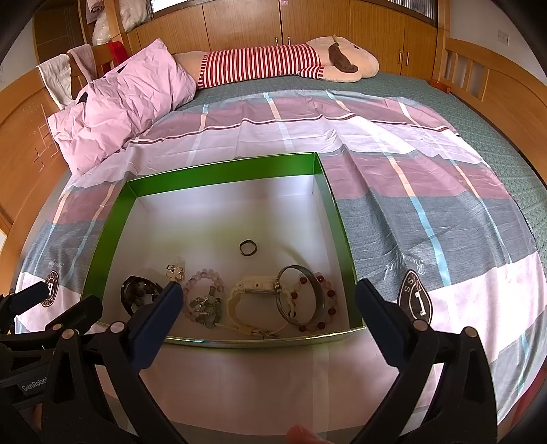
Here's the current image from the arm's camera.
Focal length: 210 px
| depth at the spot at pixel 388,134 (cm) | 39 |
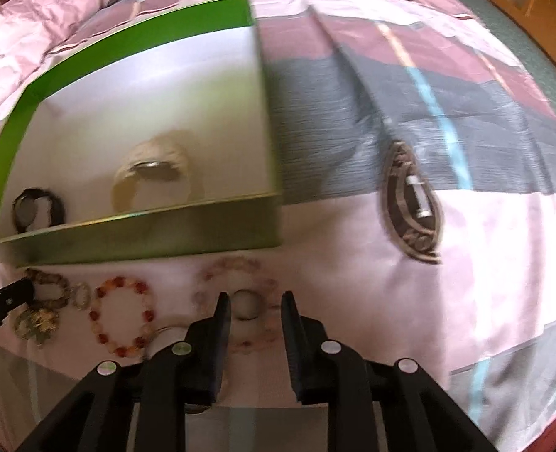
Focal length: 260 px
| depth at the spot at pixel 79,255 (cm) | 13 |
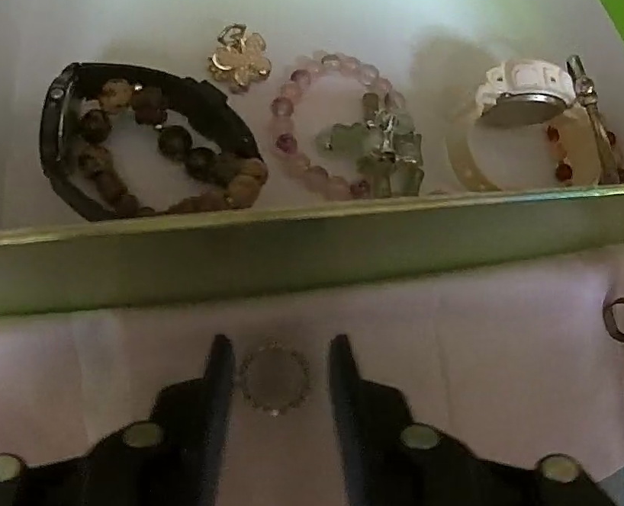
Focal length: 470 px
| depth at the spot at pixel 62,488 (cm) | 7 |
